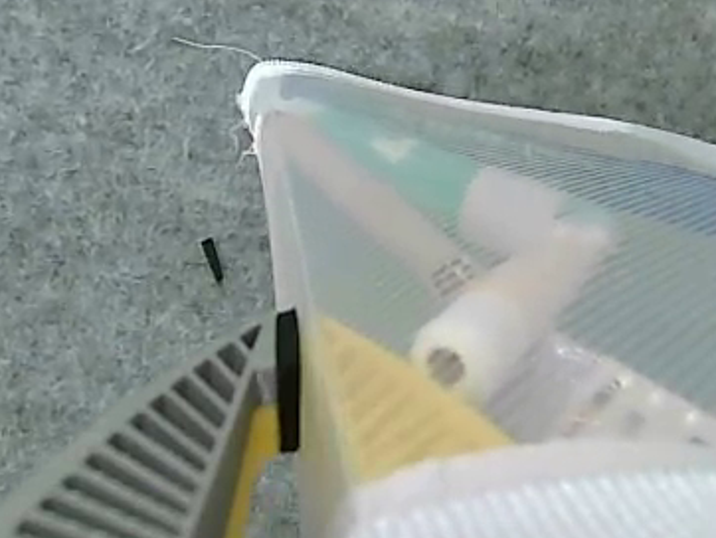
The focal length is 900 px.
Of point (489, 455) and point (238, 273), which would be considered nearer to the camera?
point (489, 455)

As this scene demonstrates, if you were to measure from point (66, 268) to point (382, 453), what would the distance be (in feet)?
0.52

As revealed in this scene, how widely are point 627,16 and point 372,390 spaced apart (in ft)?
0.65

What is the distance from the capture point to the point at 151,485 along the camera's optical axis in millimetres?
95

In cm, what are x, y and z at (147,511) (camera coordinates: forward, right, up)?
(9.1, -2.1, -2.4)

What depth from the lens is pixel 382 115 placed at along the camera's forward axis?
9.24 inches

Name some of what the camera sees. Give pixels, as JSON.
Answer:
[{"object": "stationery", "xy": [519, 295]}, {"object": "mesh pouch", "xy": [677, 307]}]

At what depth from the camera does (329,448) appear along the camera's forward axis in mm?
104

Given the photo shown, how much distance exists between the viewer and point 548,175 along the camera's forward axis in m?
0.24

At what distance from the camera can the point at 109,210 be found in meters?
0.23

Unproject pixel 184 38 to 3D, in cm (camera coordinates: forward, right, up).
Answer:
(23.4, -4.6, 6.1)

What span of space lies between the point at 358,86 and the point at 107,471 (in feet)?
0.54

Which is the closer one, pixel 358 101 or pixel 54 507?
pixel 54 507

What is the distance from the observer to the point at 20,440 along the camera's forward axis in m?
0.23

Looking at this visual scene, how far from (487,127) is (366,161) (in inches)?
1.62

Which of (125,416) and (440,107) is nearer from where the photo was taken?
(125,416)

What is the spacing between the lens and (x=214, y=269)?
243 mm

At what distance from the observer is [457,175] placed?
0.739 ft
